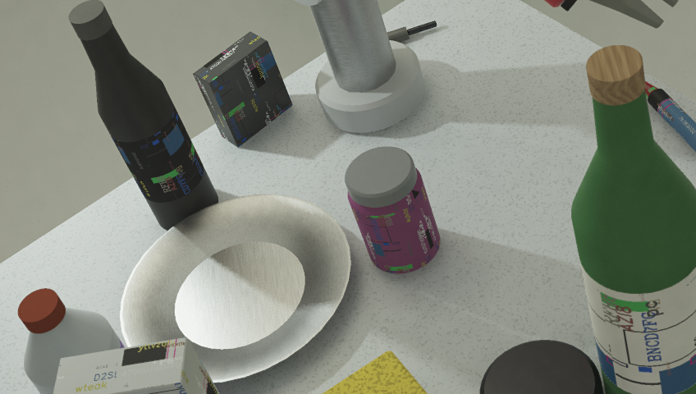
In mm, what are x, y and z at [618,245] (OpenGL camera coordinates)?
(158, -28, -705)

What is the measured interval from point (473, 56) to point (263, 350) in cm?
37.7

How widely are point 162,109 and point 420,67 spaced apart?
0.28m

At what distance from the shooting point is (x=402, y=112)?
1.11m

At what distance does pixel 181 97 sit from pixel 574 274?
1.54m

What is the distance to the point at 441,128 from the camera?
3.613 ft

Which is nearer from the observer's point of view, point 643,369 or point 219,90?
point 643,369

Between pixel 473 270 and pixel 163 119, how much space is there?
0.29 m

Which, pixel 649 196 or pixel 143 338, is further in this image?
pixel 143 338

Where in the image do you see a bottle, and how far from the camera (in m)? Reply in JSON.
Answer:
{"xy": [143, 121], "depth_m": 1.005}

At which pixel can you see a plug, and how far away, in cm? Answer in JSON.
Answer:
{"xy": [405, 33], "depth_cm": 119.5}

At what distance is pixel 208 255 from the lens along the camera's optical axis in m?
1.06

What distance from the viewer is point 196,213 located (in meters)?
1.08

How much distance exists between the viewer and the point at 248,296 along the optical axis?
39.91 inches

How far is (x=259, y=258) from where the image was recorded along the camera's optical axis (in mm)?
1042

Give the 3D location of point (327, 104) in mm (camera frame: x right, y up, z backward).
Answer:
(-19, 85, -1117)

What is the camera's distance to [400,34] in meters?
1.20

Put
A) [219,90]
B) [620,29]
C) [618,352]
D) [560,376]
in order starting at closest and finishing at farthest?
[618,352]
[560,376]
[219,90]
[620,29]

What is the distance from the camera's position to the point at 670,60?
2.09m
